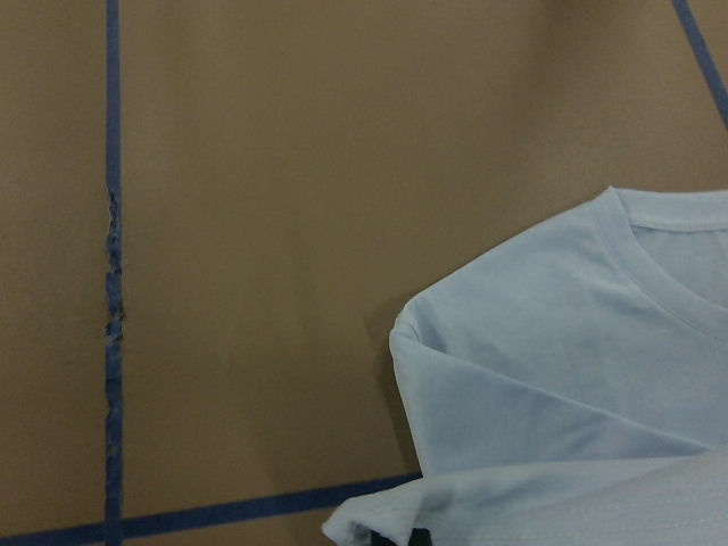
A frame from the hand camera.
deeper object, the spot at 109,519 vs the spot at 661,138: The spot at 661,138.
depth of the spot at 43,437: 11.9 inches.
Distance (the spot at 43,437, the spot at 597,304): 12.8 inches.
